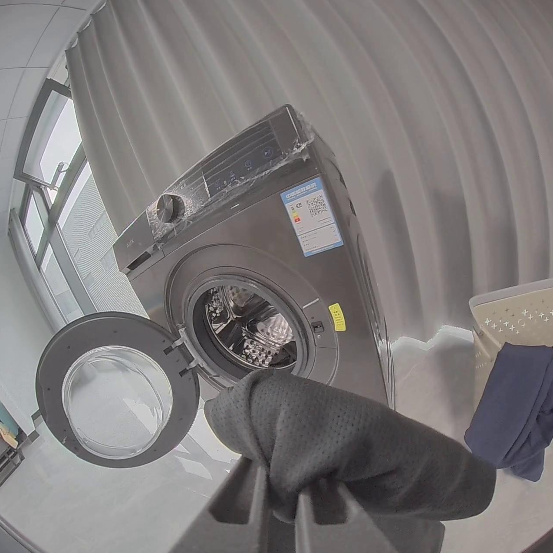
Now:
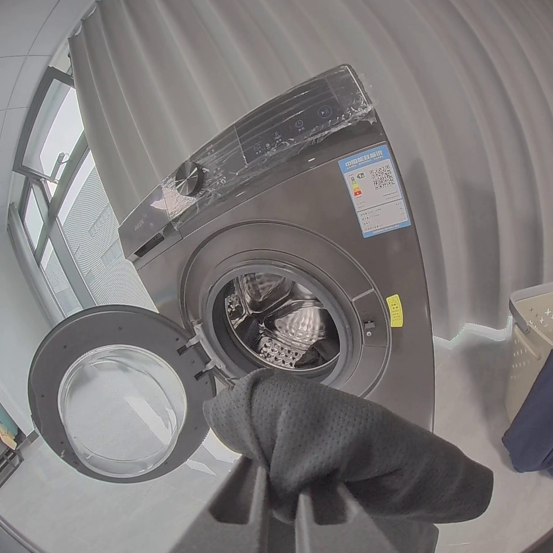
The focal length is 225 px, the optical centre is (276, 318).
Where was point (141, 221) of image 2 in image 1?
[131, 240]
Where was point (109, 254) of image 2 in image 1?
[108, 257]
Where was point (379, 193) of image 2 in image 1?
[315, 219]
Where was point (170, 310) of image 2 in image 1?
[158, 316]
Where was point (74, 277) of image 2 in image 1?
[74, 281]
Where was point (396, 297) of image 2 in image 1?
[337, 306]
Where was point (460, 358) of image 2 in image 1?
[434, 359]
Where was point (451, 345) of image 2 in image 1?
[427, 346]
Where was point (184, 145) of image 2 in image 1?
[174, 162]
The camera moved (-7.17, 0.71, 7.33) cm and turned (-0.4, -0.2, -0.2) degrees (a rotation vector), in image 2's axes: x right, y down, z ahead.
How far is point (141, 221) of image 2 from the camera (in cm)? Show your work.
Same point in image 1: (131, 240)
Lens distortion: too large to triangulate
Depth by eye: about 42.0 cm
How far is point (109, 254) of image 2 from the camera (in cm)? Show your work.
Same point in image 1: (108, 257)
Lens distortion: too large to triangulate
Depth by eye: about 169.9 cm
